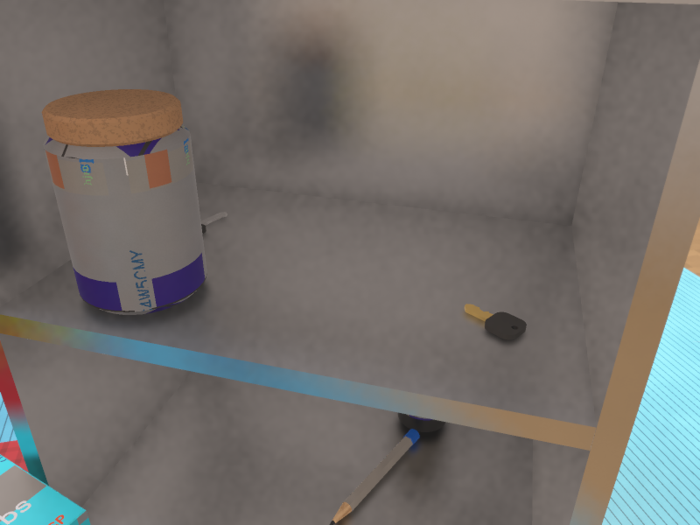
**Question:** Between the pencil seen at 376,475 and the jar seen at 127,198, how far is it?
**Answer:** 31.1cm.

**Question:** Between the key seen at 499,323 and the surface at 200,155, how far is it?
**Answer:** 33.0cm.

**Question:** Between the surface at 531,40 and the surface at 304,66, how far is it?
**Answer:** 17.8cm.

